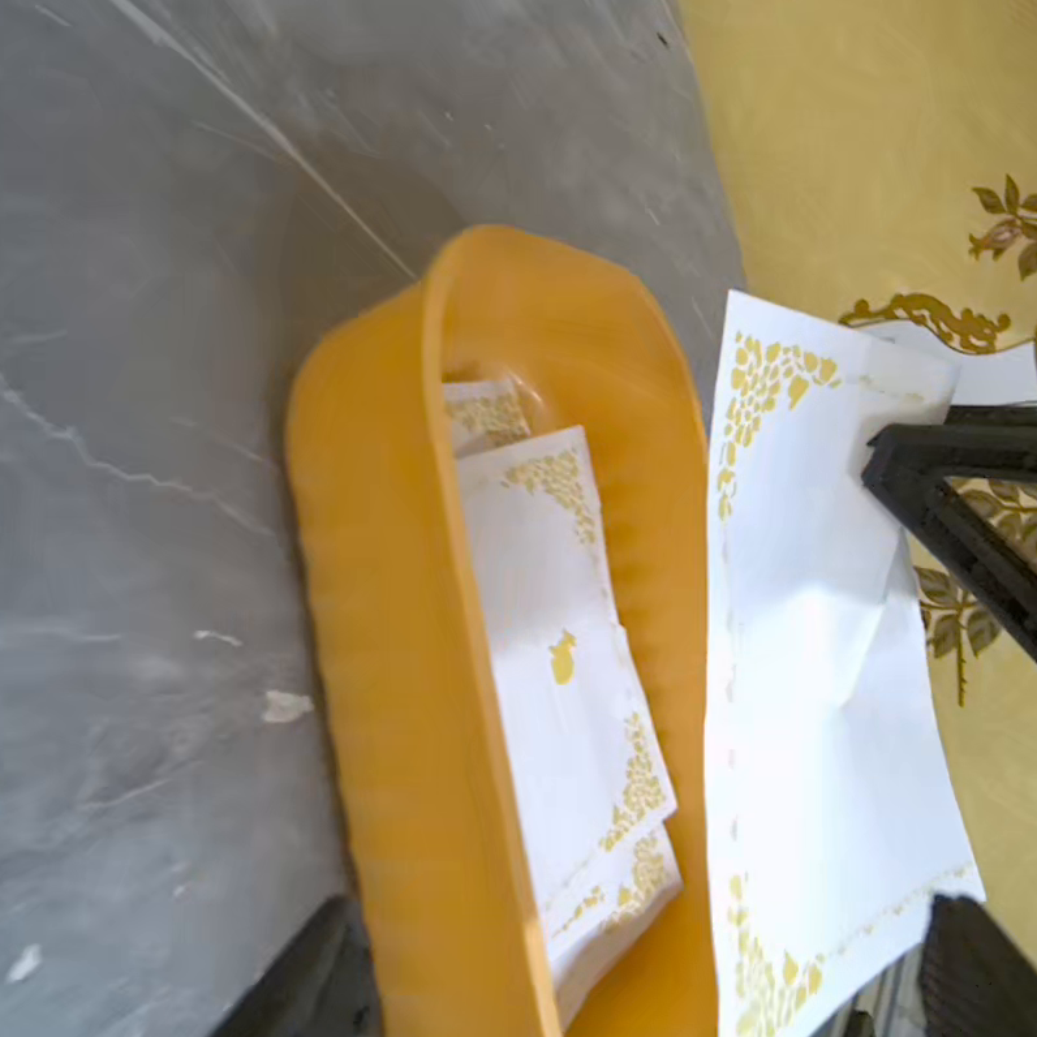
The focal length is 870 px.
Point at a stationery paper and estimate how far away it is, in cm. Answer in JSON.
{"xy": [833, 808], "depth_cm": 20.7}
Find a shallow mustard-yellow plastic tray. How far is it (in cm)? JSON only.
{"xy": [555, 297], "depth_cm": 28.3}
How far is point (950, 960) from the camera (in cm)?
8.8
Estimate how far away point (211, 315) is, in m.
0.227
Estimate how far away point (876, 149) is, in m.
0.678
